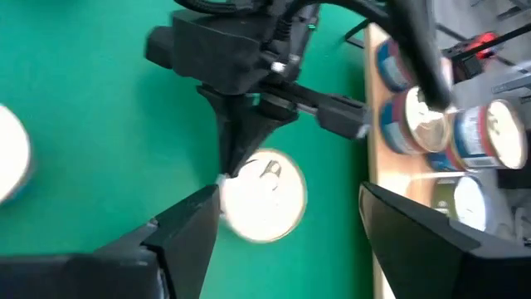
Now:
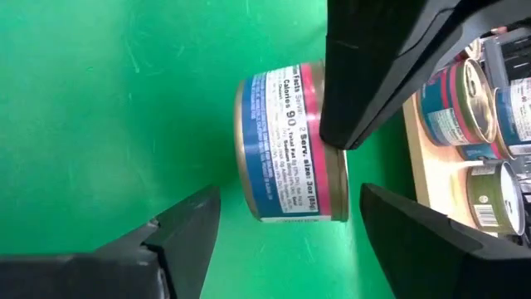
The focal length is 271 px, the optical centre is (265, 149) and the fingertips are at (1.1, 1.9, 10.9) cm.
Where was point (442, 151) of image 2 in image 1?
[404, 159]
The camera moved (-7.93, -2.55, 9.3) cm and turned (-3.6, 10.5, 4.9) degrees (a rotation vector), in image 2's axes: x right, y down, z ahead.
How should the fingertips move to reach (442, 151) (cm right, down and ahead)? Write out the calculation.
In image 1: (404, 159)
Lens distortion: small
Corrected for the turn = (404, 159) rotated by (3.6, -10.5, -4.9) degrees = (346, 133)
Disparity in x = 346 - 442 = -96 px
Pixels from centre = 346 - 265 = 81 px
Depth = (focal length * move right - pixels from centre * move ahead) / disparity = (271 * (-7.93) - 81 * 9.3) / (-96) = (-2149.03 - 753.3) / (-96) = -2902.33 / (-96) = 30.2 cm
Right of the camera ~ 20.0 cm
Down from the camera ~ 0.3 cm
Offset = (right, down, depth) - fingertips = (20.0, 0.3, 30.2) - (1.1, 1.9, 10.9) = (18.9, -1.6, 19.3) cm
Between the fingers? no
